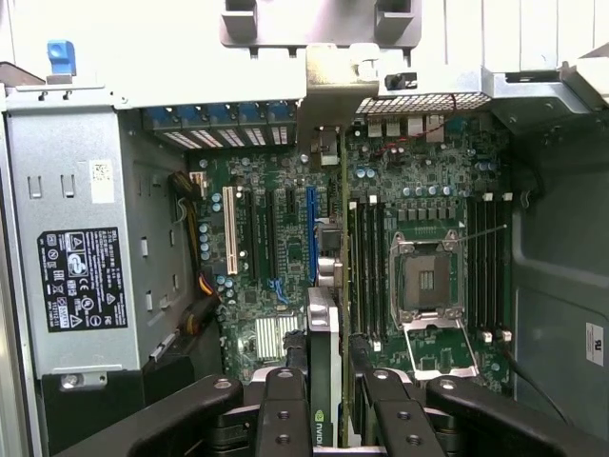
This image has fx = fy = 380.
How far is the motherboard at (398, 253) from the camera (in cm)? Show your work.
Physical span ~ 31.8 cm
Edges: (200, 253), (509, 253)
Span in the image = 509 - 200 = 309 px
Distance from the camera = focal length * physical span / span in the image = 380 * 31.8 / 309 = 39.1 cm
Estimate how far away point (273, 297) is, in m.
0.383
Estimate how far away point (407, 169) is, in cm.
37.9
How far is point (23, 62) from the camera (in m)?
0.368
